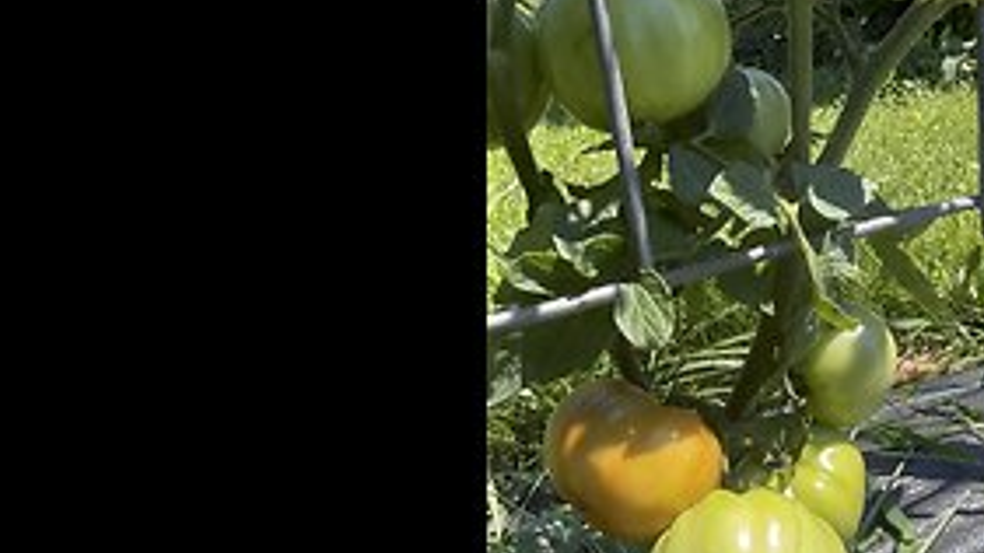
[INFO] the orange ripening tomato at pixel column 628, row 460 width estimate (m): 0.072
[INFO] the orange ripening tomato at pixel column 628, row 460 camera range (m): 1.012
